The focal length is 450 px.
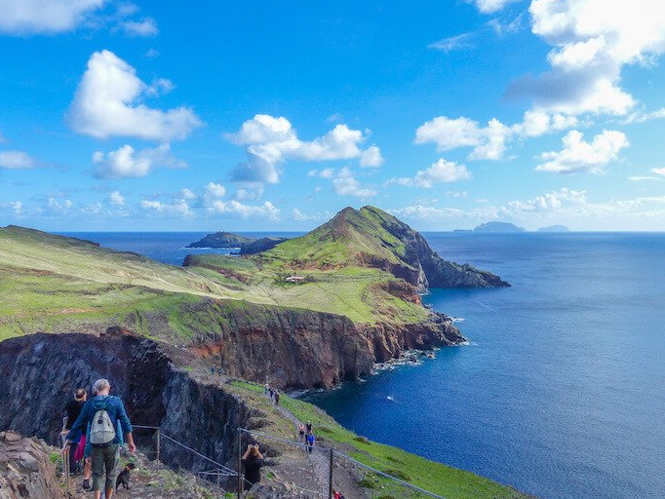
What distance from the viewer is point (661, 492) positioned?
167 ft

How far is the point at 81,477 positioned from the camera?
17.7 meters

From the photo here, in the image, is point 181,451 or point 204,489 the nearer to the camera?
point 204,489

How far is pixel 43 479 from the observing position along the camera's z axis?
528 inches

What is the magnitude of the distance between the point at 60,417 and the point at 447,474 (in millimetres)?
43890

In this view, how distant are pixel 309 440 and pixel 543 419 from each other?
54594 mm

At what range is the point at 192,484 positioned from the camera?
2006cm

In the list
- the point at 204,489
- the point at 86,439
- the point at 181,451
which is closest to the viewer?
the point at 86,439

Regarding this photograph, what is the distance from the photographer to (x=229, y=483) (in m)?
27.0

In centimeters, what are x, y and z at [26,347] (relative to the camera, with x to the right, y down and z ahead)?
(-3923, 1264, 5928)

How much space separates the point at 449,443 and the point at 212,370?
35726mm

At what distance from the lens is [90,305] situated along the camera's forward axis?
8158 cm

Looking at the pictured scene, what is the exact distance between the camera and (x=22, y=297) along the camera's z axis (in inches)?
3104

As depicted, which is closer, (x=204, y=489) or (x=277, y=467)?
(x=204, y=489)

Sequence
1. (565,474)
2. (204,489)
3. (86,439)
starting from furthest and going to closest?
(565,474) > (204,489) > (86,439)

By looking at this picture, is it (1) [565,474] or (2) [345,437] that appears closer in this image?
(2) [345,437]

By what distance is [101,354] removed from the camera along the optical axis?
5681 cm

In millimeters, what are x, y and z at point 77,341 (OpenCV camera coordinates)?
(-32444, 11793, 58561)

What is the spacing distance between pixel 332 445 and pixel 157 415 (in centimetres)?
2235

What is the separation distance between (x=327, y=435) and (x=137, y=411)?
23521 mm

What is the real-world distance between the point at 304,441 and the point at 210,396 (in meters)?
13.1

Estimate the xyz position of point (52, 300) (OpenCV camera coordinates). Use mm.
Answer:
(-48527, 8934, 79857)

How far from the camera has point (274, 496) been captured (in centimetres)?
1598
